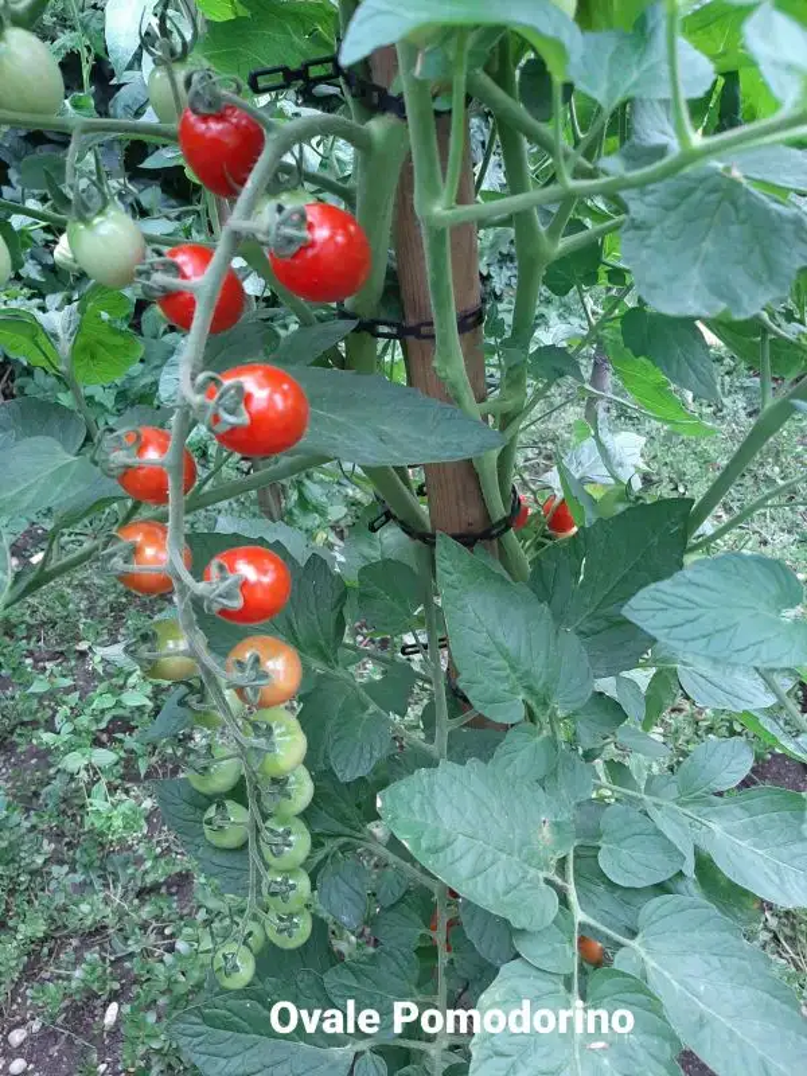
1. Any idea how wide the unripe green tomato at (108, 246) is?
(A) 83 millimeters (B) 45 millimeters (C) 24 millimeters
C
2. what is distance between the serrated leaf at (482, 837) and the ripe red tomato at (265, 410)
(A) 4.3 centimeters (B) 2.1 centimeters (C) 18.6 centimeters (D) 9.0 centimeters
C
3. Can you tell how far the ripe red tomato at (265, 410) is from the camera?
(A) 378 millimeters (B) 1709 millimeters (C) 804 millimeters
A
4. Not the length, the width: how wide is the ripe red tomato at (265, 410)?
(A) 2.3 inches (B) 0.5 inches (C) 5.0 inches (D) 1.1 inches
D
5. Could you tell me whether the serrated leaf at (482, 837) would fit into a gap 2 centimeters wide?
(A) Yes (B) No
B
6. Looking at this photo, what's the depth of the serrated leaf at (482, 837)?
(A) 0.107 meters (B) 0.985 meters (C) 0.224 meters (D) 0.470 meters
D
